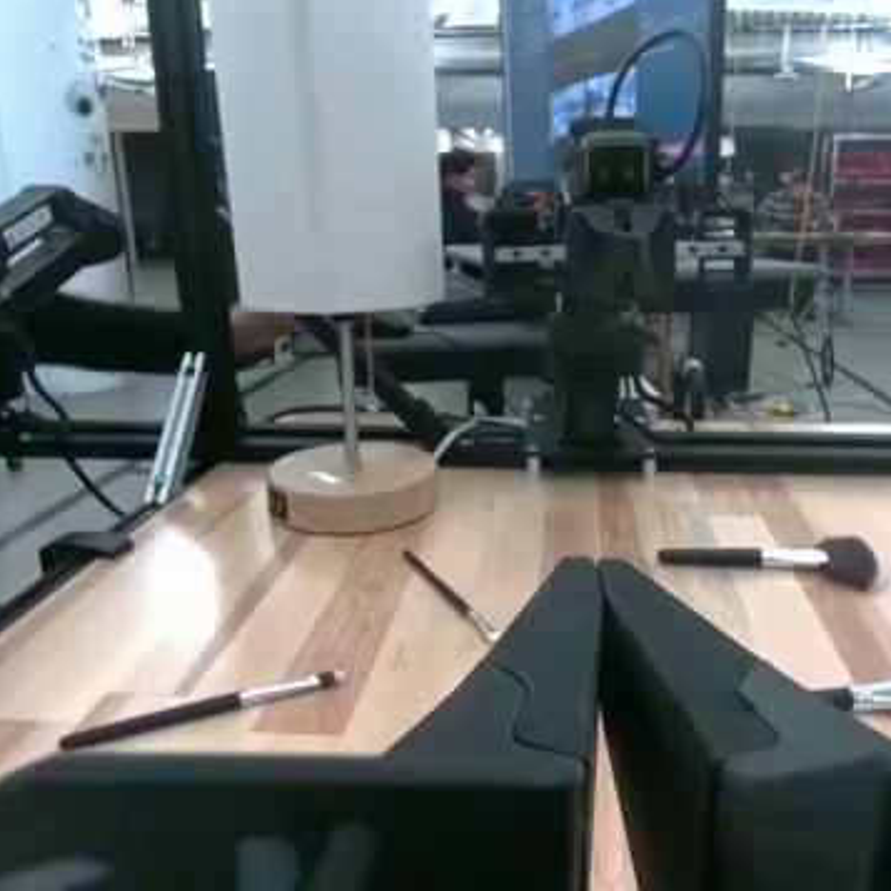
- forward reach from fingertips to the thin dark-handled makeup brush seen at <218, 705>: 0.241 m
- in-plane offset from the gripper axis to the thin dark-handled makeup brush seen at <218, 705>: 0.162 m left / 0.212 m down
